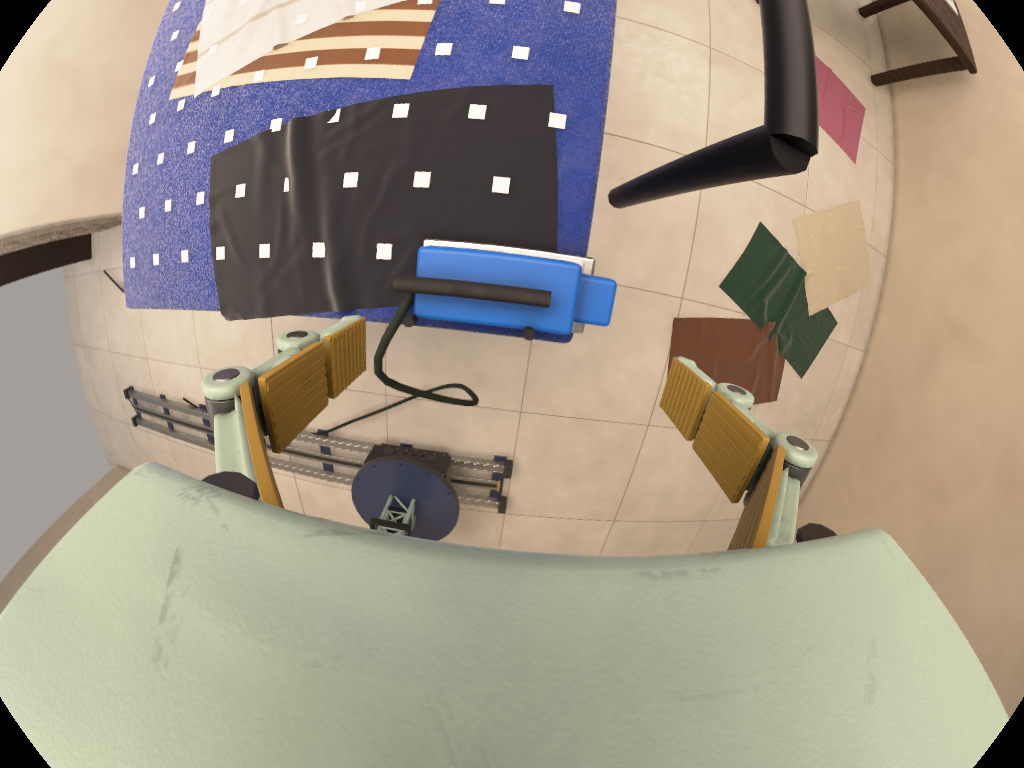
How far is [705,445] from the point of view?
151mm

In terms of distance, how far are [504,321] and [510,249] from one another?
4.16 inches

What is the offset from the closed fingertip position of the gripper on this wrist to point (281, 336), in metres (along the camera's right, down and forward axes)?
(-0.110, -0.009, -0.057)

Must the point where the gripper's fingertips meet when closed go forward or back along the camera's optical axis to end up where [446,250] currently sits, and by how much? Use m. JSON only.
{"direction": "forward", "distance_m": 0.243}

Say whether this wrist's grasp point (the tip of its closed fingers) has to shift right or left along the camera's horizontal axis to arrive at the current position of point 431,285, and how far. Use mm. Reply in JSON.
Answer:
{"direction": "left", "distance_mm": 104}

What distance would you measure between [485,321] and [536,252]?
0.429 ft

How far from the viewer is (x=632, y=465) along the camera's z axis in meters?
1.68

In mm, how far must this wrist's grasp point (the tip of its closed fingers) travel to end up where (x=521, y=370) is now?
1295

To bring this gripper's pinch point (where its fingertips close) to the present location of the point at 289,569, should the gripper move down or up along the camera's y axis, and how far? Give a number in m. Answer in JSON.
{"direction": "down", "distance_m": 0.029}

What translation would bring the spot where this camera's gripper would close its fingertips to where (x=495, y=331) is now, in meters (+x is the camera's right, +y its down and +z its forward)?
(-0.030, -0.070, 0.364)

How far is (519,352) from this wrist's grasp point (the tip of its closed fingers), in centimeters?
126.9

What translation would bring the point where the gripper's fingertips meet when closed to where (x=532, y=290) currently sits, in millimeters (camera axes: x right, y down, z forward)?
(21, -103, 237)

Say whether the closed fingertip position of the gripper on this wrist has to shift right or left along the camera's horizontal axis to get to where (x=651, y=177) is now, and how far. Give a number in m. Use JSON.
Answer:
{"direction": "right", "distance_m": 0.145}

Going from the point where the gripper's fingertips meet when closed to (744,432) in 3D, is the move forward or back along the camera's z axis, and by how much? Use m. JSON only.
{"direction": "back", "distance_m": 0.076}

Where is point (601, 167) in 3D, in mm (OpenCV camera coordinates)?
(339, -819, 1172)

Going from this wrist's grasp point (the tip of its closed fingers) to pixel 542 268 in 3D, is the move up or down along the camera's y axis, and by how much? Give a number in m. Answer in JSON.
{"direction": "up", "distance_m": 0.137}

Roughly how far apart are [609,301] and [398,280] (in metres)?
0.29

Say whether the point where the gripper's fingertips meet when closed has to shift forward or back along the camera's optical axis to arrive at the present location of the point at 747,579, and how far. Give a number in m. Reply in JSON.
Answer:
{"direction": "back", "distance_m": 0.171}

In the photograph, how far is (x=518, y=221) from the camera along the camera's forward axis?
1.624 ft

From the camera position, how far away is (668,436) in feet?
5.29
